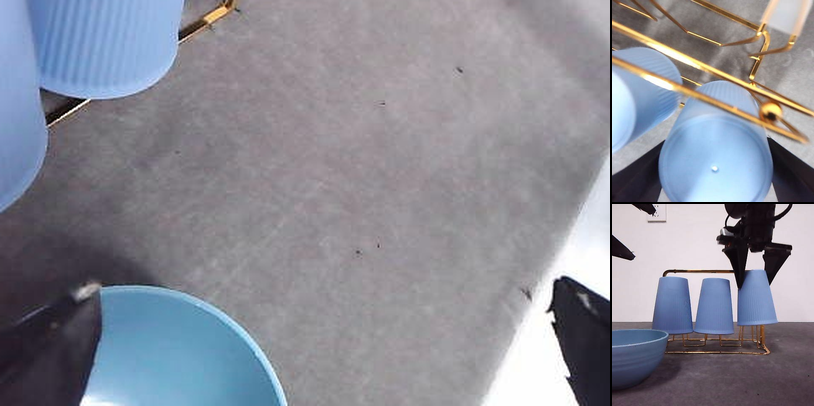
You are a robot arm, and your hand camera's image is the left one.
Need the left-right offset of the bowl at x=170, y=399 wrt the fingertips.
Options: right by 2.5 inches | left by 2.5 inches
left by 2.5 inches
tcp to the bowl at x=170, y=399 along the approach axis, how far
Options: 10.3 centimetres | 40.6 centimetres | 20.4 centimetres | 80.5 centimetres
10.3 centimetres
